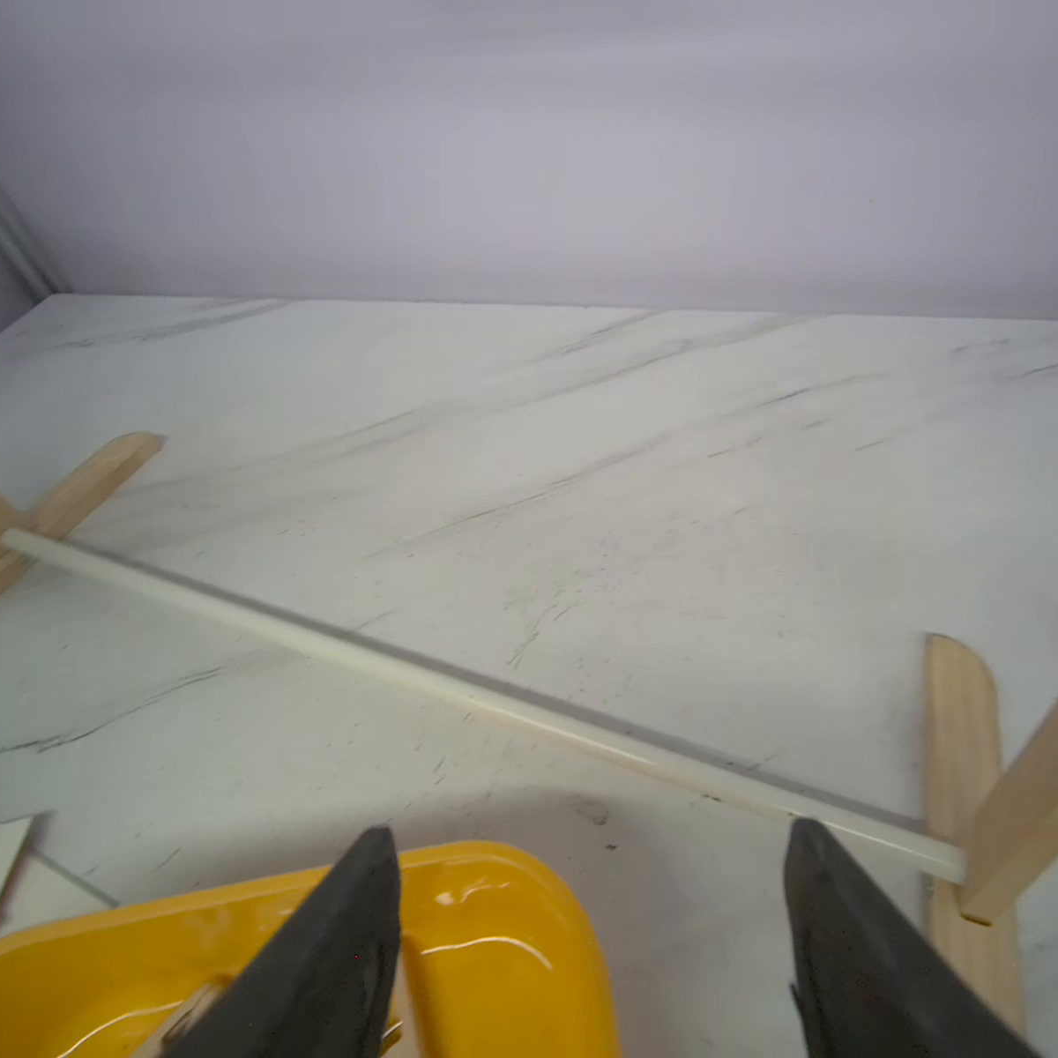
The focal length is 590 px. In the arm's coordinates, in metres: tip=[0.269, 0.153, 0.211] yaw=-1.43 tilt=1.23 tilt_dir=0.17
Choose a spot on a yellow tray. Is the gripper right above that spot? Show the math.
Yellow tray: at (508, 917)
Where the gripper would land: (628, 1018)
Offset right in the picture ≈ -0.046 m
Offset up in the picture ≈ 0.028 m
Picture right, in the arm's axes = (cos(yaw), sin(yaw)) = (cos(-1.43), sin(-1.43)) = (0.140, -0.990)
Picture up, in the arm's axes = (-sin(yaw), cos(yaw)) = (0.990, 0.140)
Move = offset right * picture right + offset up * picture up = -0.046 * (0.140, -0.990) + 0.028 * (0.990, 0.140) = (0.021, 0.049) m
New position = tip + move = (0.269, 0.153) + (0.021, 0.049) = (0.290, 0.202) m
Length of the move = sqrt(0.021^2 + 0.049^2) = 0.053 m
Lined up (within 0.02 m)? 0.053 >= 0.02, so no
